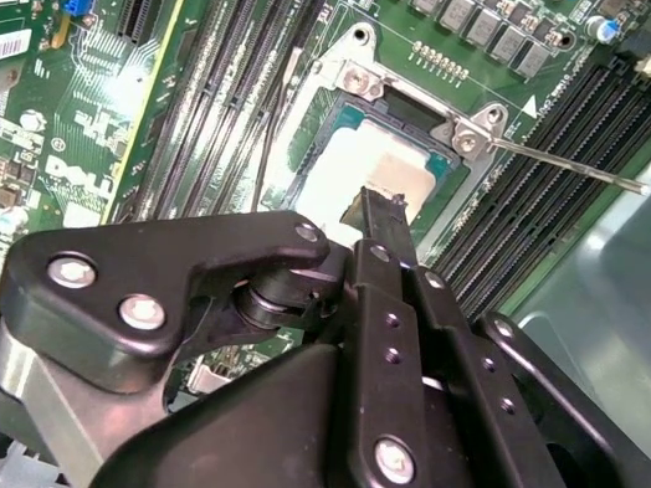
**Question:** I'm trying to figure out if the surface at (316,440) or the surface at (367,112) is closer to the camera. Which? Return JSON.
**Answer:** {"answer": "surface at (316,440)"}

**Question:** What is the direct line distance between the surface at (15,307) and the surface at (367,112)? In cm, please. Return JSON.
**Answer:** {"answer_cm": 13.3}

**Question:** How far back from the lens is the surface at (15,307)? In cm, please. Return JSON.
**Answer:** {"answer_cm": 6.6}

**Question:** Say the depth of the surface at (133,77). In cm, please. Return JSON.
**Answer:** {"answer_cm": 17.5}

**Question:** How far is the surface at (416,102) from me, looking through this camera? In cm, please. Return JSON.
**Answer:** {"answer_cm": 17.4}

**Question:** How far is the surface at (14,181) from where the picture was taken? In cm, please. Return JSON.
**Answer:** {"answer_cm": 19.6}

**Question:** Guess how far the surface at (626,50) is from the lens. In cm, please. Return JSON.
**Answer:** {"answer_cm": 14.8}

